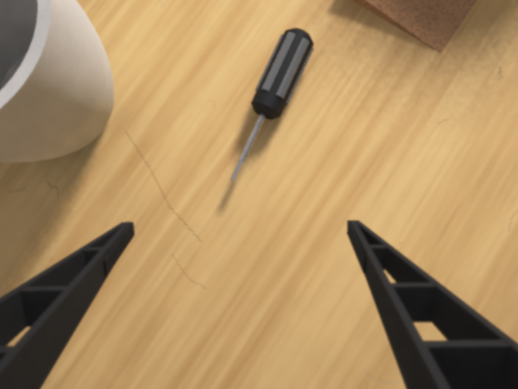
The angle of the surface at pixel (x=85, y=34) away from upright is 4°.
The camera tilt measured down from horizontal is 81°.
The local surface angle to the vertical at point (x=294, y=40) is 82°.
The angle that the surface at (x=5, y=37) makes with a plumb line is 14°.
